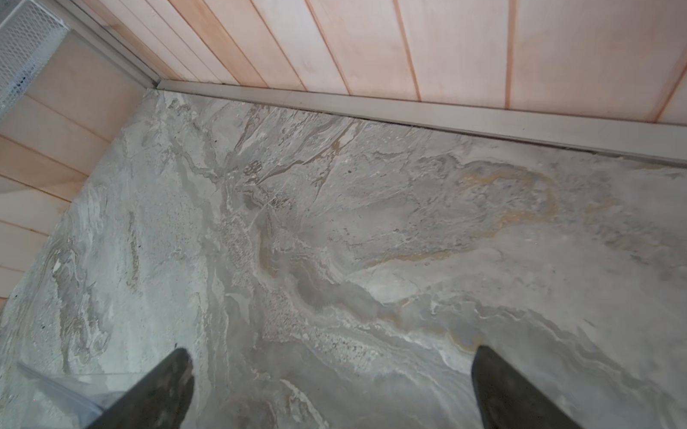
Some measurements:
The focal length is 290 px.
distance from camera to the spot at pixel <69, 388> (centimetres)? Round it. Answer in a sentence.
From the lens, the spot at pixel <69, 388> is about 29 cm away.

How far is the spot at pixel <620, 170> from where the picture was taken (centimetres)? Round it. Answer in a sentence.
The distance from the camera to the spot at pixel <620, 170> is 16 cm.

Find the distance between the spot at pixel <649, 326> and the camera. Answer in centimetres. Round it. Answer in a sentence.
Along the camera's viewing axis, the spot at pixel <649, 326> is 13 cm out.

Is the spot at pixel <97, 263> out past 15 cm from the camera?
yes

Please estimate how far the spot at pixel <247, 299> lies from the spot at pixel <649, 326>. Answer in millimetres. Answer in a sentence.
The spot at pixel <649, 326> lies at a distance from the spot at pixel <247, 299> of about 233 mm.

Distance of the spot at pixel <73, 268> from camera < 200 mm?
no

